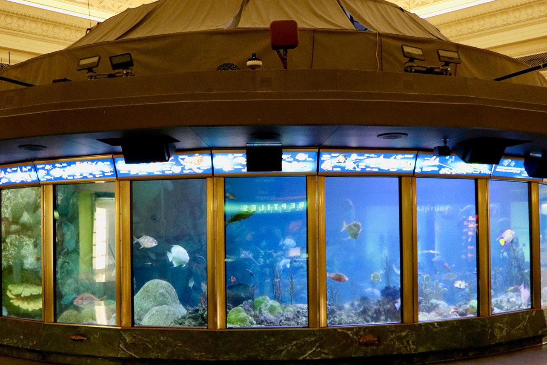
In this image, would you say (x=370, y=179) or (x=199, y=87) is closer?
(x=199, y=87)

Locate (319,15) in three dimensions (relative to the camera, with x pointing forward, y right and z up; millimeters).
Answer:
(8778, 710, 2610)

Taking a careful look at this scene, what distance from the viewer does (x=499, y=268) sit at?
792 centimetres

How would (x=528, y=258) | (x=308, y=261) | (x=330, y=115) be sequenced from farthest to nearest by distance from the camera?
(x=528, y=258) → (x=308, y=261) → (x=330, y=115)

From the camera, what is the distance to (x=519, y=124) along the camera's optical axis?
6.20 metres

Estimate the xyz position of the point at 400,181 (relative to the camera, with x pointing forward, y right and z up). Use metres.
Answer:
(7.32, 1.68, 0.01)

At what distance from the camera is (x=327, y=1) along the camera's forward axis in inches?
366

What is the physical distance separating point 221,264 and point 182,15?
14.3 ft

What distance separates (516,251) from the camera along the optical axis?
818 cm

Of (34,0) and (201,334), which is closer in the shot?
(201,334)

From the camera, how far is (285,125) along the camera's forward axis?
577cm

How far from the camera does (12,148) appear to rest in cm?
682

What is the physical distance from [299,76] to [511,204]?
421 centimetres

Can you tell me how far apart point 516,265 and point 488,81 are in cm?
315

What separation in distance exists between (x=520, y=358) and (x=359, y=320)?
7.52 ft

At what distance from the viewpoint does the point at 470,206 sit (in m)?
7.76

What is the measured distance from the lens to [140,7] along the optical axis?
9.64 meters

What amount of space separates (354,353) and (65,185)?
444cm

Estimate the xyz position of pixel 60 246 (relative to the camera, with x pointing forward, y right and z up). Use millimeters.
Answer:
(7513, -2940, -881)

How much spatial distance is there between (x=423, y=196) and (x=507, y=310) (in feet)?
7.06

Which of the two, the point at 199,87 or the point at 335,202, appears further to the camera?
the point at 335,202

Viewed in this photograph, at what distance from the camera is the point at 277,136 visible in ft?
20.8

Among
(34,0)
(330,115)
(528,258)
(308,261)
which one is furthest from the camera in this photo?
(34,0)
